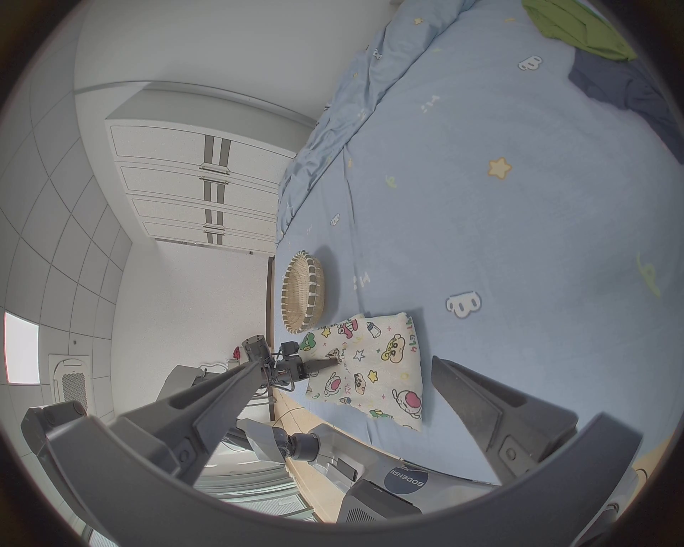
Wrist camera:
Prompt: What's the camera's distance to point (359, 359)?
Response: 33.4 cm

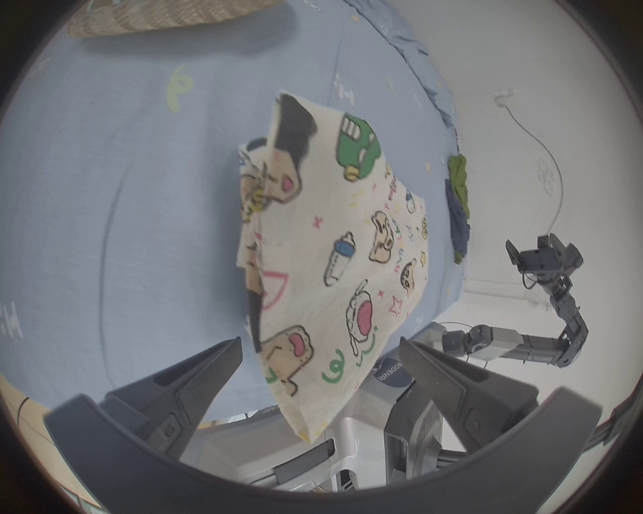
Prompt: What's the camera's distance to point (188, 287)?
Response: 9.6 cm

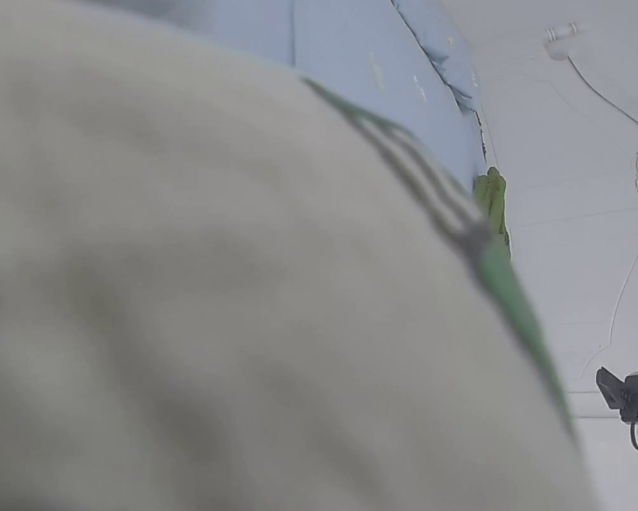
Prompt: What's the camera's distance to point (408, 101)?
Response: 45.4 cm

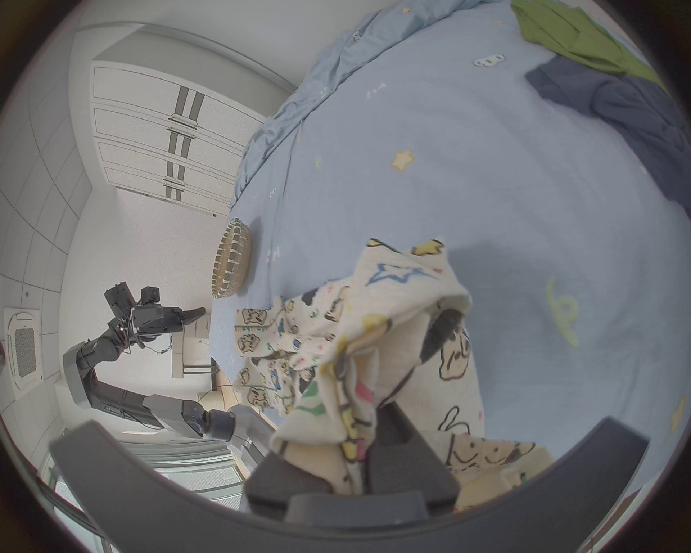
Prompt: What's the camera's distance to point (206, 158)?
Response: 116.1 cm

